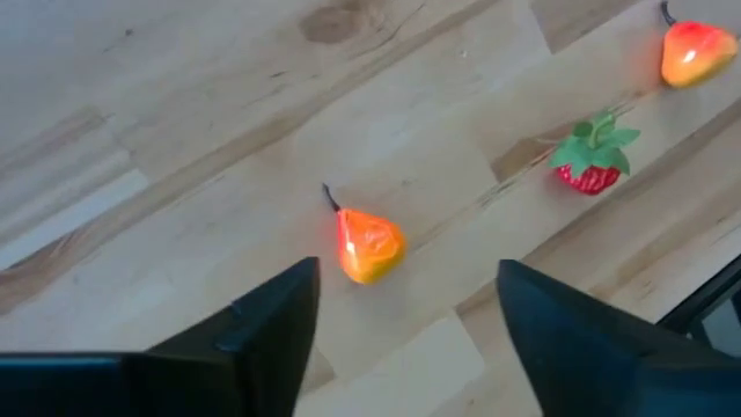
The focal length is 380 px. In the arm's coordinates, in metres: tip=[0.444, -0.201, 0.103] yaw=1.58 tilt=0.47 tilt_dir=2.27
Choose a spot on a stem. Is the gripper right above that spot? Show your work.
Stem: at (331, 200)
Spot straight below the gripper: (347, 247)
Error right in the picture ≈ -0.001 m
Error up in the picture ≈ 0.020 m
Picture right, in the arm's axes = (cos(yaw), sin(yaw)) = (cos(1.58), sin(1.58)) = (-0.009, 1.000)
Picture up, in the arm's axes = (-sin(yaw), cos(yaw)) = (-1.000, -0.009)
Move = error right · picture right + error up · picture up = -0.001 · (-0.009, 1.000) + 0.020 · (-1.000, -0.009) = (-0.020, -0.001) m
Target = tip + move = (0.444, -0.201) + (-0.020, -0.001) = (0.424, -0.202) m
Length of the move = √((-0.020)² + (-0.001)²) = 0.02002 m
Lined up (within 0.02 m)? 0.02002 ≥ 0.02, so no
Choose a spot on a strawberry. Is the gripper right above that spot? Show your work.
Strawberry: at (591, 162)
Spot straight below the gripper: (347, 247)
Error right in the picture ≈ 0.123 m
Error up in the picture ≈ 0.039 m
Picture right, in the arm's axes = (cos(yaw), sin(yaw)) = (cos(1.58), sin(1.58)) = (-0.009, 1.000)
Picture up, in the arm's axes = (-sin(yaw), cos(yaw)) = (-1.000, -0.009)
Move = error right · picture right + error up · picture up = 0.123 · (-0.009, 1.000) + 0.039 · (-1.000, -0.009) = (-0.040, 0.123) m
Target = tip + move = (0.444, -0.201) + (-0.040, 0.123) = (0.404, -0.078) m
Length of the move = √((-0.040)² + 0.123²) = 0.129 m
Lined up (within 0.02 m)? 0.129 ≥ 0.02, so no
